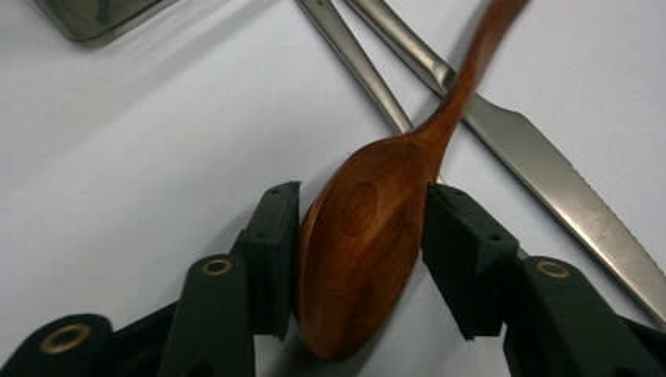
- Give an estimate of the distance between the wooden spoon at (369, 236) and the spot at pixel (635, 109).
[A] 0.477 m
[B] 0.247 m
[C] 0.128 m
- C
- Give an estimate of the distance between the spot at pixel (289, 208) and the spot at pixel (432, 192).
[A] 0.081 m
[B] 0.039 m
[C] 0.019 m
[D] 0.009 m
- B
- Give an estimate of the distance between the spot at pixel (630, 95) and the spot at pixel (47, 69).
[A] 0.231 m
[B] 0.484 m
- A
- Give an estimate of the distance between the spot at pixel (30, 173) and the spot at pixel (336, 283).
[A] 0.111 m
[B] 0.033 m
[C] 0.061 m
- A
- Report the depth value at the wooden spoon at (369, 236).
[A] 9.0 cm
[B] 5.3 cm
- A
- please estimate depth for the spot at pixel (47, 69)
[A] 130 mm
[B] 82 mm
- A
